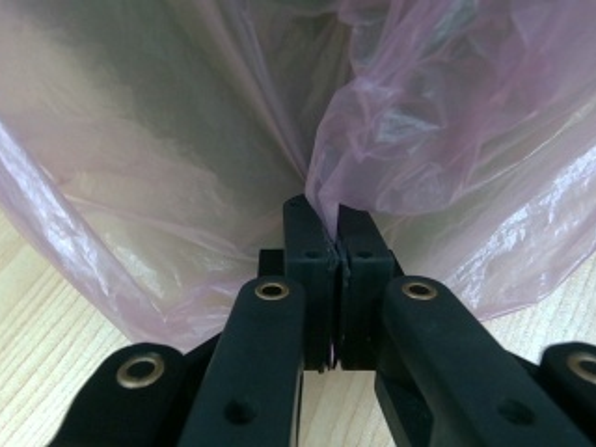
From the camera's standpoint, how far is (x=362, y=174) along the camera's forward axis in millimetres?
118

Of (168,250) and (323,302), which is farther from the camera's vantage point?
(168,250)

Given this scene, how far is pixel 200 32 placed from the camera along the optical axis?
0.368 feet

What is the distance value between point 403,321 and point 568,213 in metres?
0.108

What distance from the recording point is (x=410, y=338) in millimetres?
66

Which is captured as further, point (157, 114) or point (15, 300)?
point (15, 300)

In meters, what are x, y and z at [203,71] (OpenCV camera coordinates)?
(-0.028, -0.045, 0.120)

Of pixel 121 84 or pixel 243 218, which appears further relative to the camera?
pixel 243 218

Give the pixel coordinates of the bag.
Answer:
[472, 140]

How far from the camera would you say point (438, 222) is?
144mm

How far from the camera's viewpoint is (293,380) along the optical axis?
0.181 feet

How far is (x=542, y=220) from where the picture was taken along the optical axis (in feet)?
0.475

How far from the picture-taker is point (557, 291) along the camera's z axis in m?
0.146

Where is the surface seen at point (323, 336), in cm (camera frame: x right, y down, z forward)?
(0.5, 2.4, 8.7)

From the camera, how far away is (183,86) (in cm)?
12.2

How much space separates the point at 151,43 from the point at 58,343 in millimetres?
122
